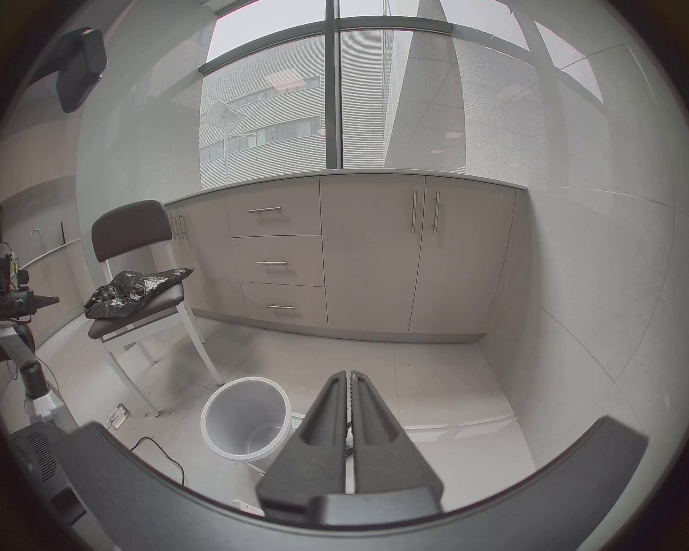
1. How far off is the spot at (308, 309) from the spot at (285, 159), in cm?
Looks like 95.9 cm.
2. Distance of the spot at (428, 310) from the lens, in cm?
It's 75.3 cm away.
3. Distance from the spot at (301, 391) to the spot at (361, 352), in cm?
The distance is about 34.1 cm.
